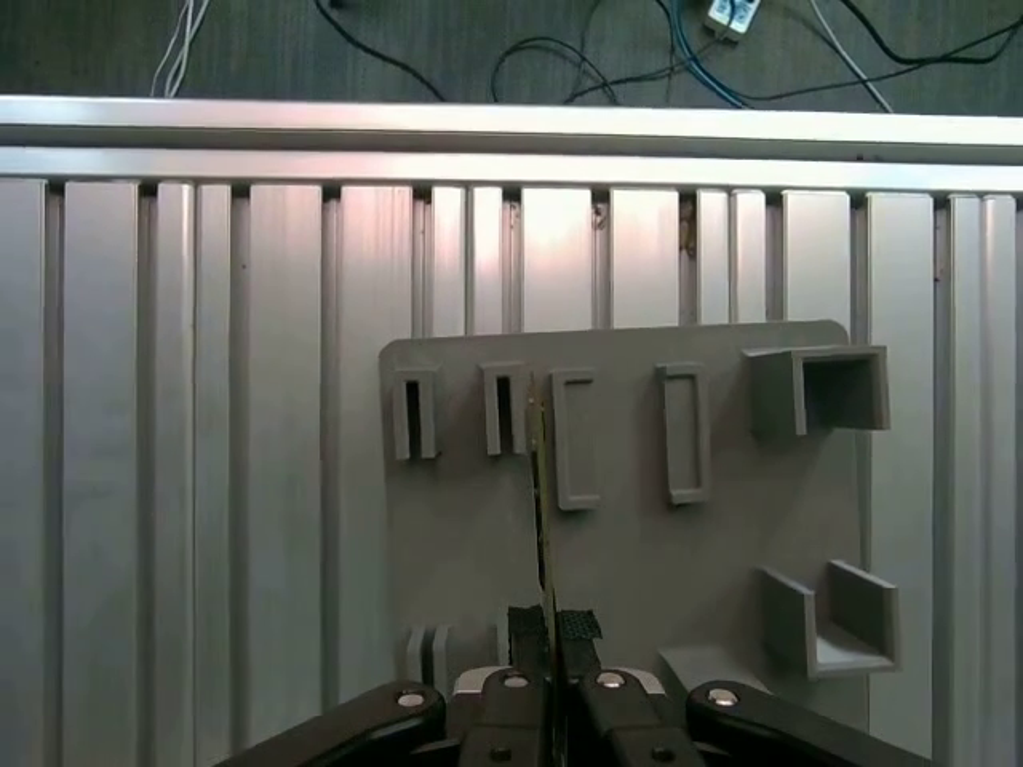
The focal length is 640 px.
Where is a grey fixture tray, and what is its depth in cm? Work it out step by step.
Location: (705, 526)
Edge pixels: (390, 543), (858, 521)
Size in the image = sqrt((858 - 390)^2 + (543 - 521)^2) = 469 px
True size ≈ 20.6 cm
Depth = focal length * true size / size in the image = 640 * 20.6 / 469 = 28.1 cm
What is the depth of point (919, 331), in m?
0.288
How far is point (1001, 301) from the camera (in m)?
0.291
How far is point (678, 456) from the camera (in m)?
0.267
